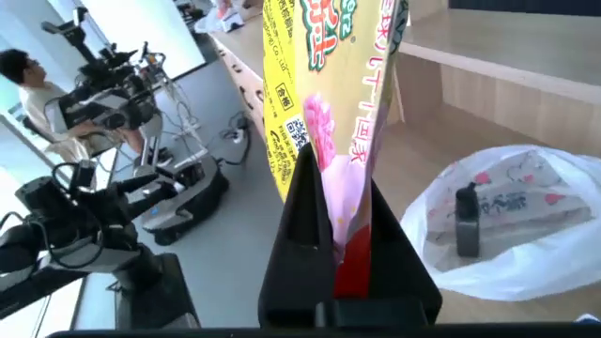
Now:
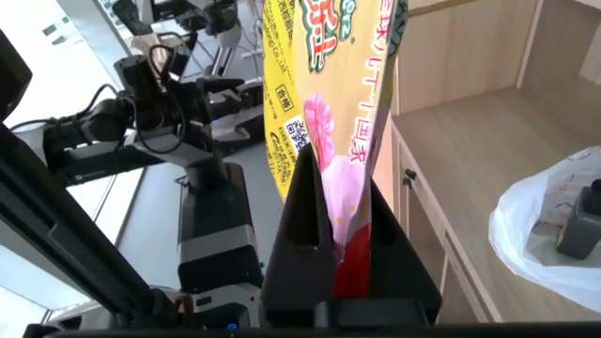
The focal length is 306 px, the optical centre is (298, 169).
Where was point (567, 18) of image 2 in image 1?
[416, 64]
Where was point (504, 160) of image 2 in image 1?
[405, 186]
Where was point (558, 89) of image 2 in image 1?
[432, 117]
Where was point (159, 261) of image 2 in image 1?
out of view
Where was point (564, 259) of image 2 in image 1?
[465, 261]
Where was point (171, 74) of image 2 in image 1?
[80, 187]
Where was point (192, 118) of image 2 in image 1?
[110, 223]
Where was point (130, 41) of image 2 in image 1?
[49, 149]
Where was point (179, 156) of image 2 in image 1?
[103, 263]
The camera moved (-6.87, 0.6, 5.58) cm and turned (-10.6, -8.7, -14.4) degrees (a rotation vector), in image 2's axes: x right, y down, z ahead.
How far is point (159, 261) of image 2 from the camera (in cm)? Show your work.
Match in image 1: out of view, so can't triangulate
Estimated depth: about 158.4 cm
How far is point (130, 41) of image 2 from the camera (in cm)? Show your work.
Match in image 1: (49, 149)
Lens distortion: small
Without the rotation = (49, 149) rotated by (10.6, 8.7, 14.4) degrees = (127, 43)
Disparity in x = 127 - 130 = -3 px, too small to triangulate
Estimated depth: about 257.8 cm
